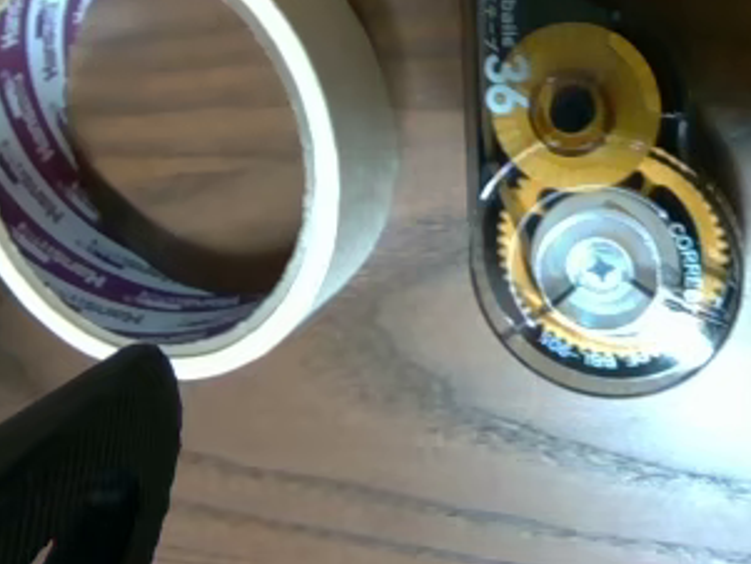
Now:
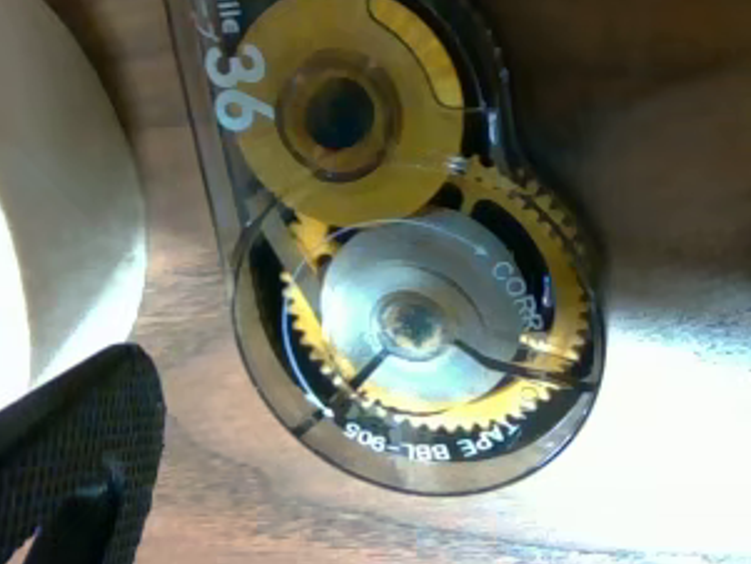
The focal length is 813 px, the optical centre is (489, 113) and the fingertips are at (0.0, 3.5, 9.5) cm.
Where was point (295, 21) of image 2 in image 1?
[551, 43]
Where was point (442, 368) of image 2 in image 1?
[619, 299]
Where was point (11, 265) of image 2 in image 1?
[334, 189]
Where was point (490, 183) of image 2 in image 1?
[671, 170]
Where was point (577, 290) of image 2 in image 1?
[721, 258]
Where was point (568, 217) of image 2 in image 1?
[722, 202]
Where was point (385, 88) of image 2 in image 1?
[608, 95]
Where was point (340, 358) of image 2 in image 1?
[540, 288]
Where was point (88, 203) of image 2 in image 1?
[371, 157]
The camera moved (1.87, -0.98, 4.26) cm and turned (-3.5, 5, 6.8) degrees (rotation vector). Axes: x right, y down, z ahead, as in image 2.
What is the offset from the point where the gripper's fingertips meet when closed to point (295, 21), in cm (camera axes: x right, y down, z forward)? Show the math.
In image 1: (551, 43)
Lens distortion: small
With the camera's turn undone = (551, 43) rotated by (3.5, -5, -6.8) degrees = (469, -10)
Shift in x = 469 - 295 = 174 px
Pixels from centre = 469 - 489 = -20 px
Depth = (focal length * move right - pixels from centre * move ahead) / shift = (813 * 1.87 - (-20) * 4.26) / 174 = (1520.31 - (-85.2)) / 174 = 1605.51 / 174 = 9.2 cm
Right of the camera = (x - centre x) * depth / focal length = (295 - 489) * 9.2 / 813 = -2.2 cm
Down from the camera = (y - centre y) * depth / focal length = (21 - 113) * 9.2 / 813 = -1.0 cm
From the fingertips = (right, down, depth) - fingertips = (-2.2, -1.0, 9.2) - (0.0, 3.5, 9.5) = (-2.2, -4.5, -0.3) cm
Would closing now pinch that exact spot? no
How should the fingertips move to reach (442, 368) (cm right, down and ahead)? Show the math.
In image 1: (619, 299)
Lens distortion: small
With the camera's turn undone = (619, 299) rotated by (3.5, -5, -6.8) degrees = (564, 234)
Shift in y = 234 - 368 = -134 px
Pixels from centre = 234 - 113 = 121 px
Depth = (focal length * move down - pixels from centre * move ahead) / shift = (813 * (-0.98) - 121 * 4.26) / (-134) = (-796.74 - 515.46) / (-134) = -1312.2 / (-134) = 9.8 cm
Right of the camera = (x - centre x) * depth / focal length = (442 - 489) * 9.8 / 813 = -0.6 cm
Down from the camera = (y - centre y) * depth / focal length = (368 - 113) * 9.8 / 813 = 3.1 cm
From the fingertips = (right, down, depth) - fingertips = (-0.6, 3.1, 9.8) - (0.0, 3.5, 9.5) = (-0.6, -0.4, 0.3) cm
Would closing now pinch that exact spot? yes
